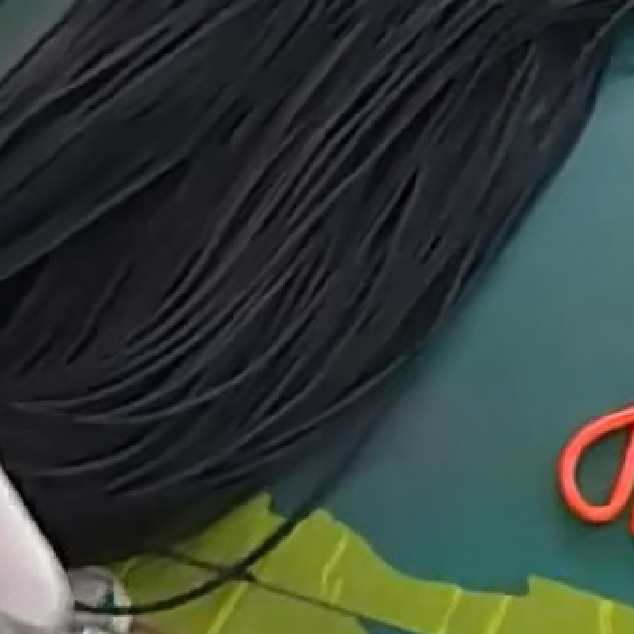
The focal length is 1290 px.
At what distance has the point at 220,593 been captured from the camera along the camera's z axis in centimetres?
58.8

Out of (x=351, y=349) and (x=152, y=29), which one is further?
(x=152, y=29)

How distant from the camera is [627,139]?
81.5cm

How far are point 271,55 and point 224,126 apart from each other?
69 millimetres

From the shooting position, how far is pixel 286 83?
2.623 feet

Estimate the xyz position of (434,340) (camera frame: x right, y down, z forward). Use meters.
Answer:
(0.063, 0.012, 0.696)

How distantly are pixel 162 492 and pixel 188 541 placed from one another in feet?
0.099

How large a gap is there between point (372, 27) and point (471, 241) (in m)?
0.184

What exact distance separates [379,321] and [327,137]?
0.139 meters

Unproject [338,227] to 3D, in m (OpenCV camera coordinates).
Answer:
(0.012, -0.050, 0.719)

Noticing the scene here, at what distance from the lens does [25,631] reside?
440 mm

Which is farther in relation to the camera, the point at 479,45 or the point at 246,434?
the point at 479,45

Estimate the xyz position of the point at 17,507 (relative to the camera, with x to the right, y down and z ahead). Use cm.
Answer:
(-9.8, 6.2, 44.7)

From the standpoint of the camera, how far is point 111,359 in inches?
24.80

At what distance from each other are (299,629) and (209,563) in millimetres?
51

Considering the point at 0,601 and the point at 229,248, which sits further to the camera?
the point at 229,248

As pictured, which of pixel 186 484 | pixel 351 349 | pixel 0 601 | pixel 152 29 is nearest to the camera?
pixel 0 601

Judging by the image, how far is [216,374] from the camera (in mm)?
624

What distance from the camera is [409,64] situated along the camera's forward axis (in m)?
0.816

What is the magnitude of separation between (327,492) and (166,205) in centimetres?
19.0

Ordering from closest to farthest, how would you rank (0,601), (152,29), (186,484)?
(0,601), (186,484), (152,29)

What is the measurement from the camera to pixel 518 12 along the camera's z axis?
86.0 centimetres

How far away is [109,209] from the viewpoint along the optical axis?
2.323 feet
